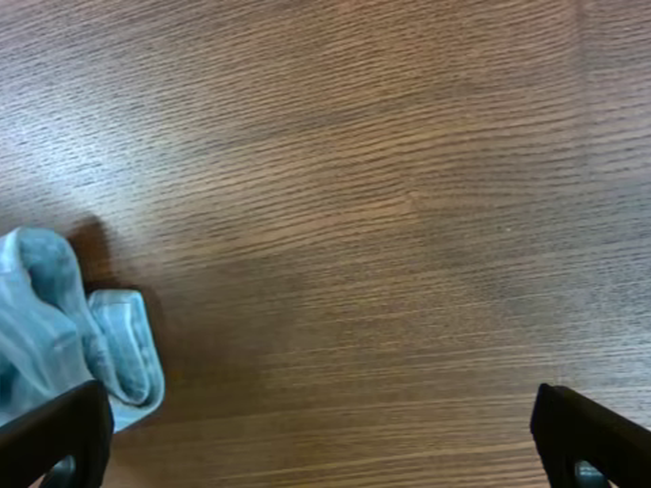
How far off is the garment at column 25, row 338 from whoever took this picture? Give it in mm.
205
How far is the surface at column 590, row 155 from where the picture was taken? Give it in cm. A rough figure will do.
18
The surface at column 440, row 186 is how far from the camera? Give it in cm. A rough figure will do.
19
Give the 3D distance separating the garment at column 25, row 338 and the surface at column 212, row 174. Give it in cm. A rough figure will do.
12
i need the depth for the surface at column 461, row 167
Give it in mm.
187
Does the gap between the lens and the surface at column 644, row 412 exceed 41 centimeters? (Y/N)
N
